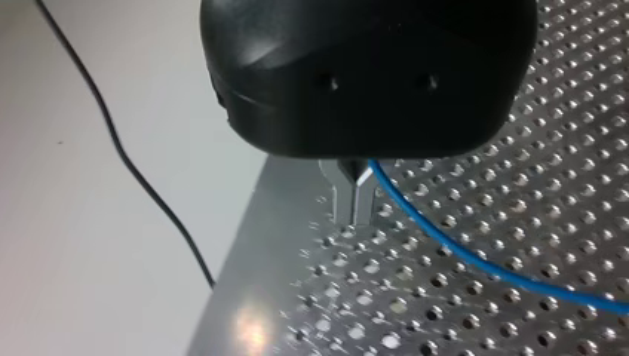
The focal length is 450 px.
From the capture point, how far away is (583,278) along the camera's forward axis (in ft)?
0.855

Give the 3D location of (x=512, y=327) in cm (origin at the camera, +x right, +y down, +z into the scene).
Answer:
(10.7, 7.5, 25.0)

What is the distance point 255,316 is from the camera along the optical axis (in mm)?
268

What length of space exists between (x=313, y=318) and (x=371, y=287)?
0.128 feet

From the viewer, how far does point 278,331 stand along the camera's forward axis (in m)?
0.262

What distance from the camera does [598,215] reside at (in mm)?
276

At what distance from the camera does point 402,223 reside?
0.288m

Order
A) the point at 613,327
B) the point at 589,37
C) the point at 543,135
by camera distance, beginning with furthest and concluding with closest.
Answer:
1. the point at 589,37
2. the point at 543,135
3. the point at 613,327

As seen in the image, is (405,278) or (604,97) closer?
(405,278)

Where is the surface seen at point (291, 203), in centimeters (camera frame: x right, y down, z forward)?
(-1.9, 0.8, 30.5)

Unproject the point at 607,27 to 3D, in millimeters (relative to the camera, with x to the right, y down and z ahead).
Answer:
(226, -129, 353)

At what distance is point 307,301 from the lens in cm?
26.9

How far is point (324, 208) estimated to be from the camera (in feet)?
0.985

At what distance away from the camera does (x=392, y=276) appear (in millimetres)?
271

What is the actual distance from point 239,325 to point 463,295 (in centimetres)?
13.2

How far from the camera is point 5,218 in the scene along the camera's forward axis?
416mm

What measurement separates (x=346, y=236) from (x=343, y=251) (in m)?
0.011

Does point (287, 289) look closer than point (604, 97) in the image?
Yes

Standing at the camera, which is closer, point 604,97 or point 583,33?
point 604,97

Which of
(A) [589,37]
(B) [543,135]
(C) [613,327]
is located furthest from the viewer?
(A) [589,37]

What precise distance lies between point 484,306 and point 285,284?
117 mm

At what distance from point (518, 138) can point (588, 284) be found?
10.5 cm

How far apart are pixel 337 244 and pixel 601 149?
18.6 centimetres
